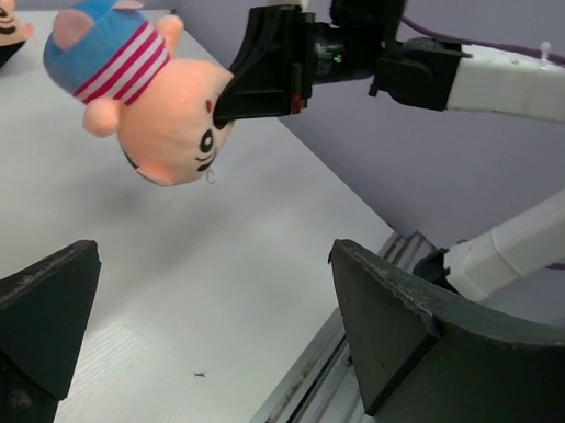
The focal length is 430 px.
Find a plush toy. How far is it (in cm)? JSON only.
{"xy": [108, 56], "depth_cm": 31.5}
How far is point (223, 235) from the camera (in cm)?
60.5
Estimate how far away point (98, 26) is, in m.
0.308
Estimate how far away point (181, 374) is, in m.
0.448
